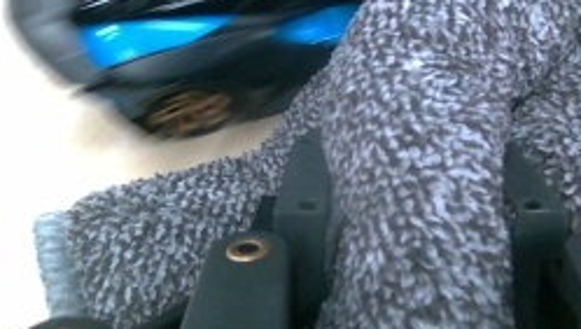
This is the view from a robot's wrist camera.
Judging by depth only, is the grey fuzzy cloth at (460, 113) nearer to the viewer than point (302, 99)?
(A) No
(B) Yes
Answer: B
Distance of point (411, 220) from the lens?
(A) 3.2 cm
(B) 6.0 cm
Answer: B
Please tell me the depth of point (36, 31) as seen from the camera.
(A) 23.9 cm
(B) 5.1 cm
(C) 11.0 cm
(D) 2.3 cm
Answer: C
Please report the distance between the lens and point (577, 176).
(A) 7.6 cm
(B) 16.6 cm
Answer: A
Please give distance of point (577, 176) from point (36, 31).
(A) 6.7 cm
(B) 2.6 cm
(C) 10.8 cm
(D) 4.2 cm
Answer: C
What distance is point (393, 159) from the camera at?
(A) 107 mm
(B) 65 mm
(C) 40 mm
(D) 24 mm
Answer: B
